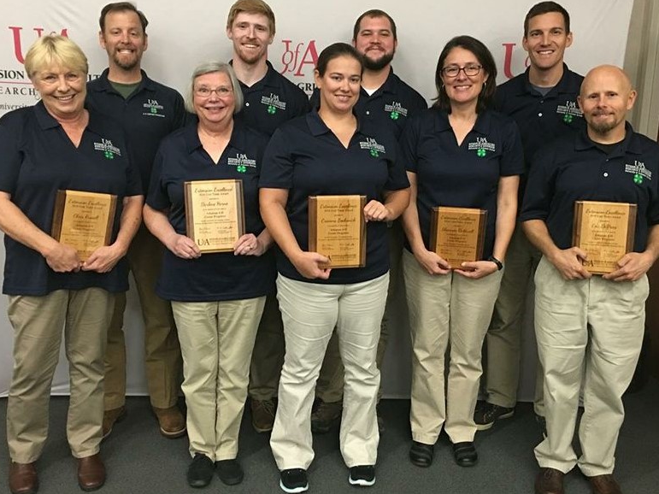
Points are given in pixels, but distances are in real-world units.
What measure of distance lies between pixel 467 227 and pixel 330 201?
2.03 feet

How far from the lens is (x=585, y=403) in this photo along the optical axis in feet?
8.28

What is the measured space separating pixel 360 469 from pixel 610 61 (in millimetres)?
2383

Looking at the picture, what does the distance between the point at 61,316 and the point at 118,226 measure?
42 centimetres

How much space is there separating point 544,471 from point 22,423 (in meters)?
2.18

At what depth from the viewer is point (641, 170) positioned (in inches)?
89.5

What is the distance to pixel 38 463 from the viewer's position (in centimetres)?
274

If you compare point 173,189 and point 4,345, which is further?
point 4,345

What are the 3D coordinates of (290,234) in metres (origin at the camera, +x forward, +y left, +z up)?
(2.26, 0.14, 0.05)

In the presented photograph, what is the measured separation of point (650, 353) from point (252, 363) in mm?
2386

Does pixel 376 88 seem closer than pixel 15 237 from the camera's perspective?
No

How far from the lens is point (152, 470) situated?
2.72 meters

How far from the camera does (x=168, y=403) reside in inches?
120

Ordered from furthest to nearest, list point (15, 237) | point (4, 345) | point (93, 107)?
1. point (4, 345)
2. point (93, 107)
3. point (15, 237)

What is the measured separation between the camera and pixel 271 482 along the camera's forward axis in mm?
2616

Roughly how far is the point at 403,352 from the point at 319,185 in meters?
1.50

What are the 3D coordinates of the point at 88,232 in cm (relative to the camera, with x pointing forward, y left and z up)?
(234, 92, 5)

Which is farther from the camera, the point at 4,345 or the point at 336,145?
the point at 4,345

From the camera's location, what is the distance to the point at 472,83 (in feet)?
8.02

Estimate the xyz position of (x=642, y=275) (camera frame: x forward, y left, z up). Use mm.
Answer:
(2343, -1205, -110)

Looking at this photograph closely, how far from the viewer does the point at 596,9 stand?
3108 mm

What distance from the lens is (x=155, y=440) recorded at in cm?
298

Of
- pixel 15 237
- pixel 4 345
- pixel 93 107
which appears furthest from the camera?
pixel 4 345
